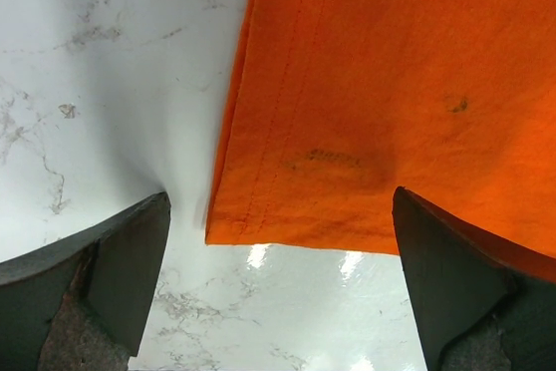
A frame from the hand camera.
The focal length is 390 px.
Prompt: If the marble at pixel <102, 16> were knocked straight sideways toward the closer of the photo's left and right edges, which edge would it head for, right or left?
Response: Left

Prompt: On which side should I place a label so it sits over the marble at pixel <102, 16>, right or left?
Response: Left

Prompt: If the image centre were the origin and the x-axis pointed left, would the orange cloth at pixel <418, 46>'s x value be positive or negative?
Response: Negative

